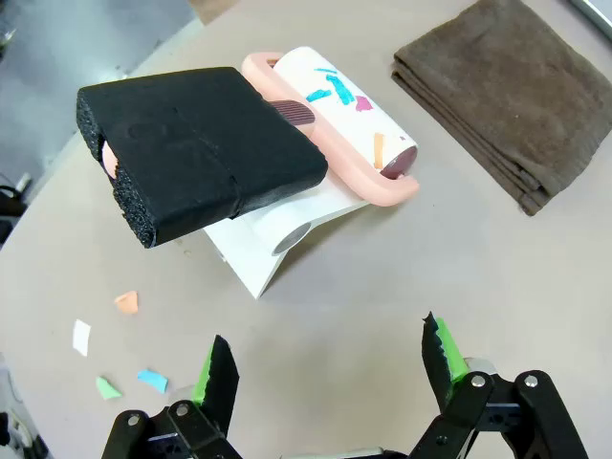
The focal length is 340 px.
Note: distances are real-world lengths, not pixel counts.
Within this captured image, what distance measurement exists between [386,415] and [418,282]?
0.324ft

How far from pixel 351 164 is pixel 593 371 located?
25.5 cm

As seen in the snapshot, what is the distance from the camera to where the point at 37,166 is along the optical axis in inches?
52.77

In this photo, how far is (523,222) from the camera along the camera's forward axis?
0.224 metres

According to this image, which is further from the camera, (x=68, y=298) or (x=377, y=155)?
(x=68, y=298)

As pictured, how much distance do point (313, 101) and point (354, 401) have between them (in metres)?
0.201

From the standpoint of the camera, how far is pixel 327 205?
0.169m

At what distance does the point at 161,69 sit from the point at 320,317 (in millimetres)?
277

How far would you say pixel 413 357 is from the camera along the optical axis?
22.7 cm

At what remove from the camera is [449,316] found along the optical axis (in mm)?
226

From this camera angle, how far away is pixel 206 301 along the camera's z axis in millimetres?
253

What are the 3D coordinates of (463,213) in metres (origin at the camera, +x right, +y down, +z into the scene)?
(0.109, -0.024, 0.232)

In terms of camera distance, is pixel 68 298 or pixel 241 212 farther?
pixel 68 298

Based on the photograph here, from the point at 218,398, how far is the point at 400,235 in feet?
0.558

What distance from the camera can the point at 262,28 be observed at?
0.274 m

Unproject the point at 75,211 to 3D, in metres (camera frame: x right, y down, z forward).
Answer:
(-0.234, -0.035, 0.284)

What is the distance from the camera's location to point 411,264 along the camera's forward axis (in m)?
0.234

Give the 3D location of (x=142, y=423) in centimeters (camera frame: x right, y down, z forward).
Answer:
(-5.0, 5.2, 8.5)

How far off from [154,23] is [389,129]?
4.854 feet

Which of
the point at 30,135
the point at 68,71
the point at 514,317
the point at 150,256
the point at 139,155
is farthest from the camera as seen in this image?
the point at 30,135

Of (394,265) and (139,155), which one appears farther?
(394,265)

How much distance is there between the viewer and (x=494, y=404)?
87mm

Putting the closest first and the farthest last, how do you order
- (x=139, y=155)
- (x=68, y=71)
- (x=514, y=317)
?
(x=139, y=155), (x=514, y=317), (x=68, y=71)
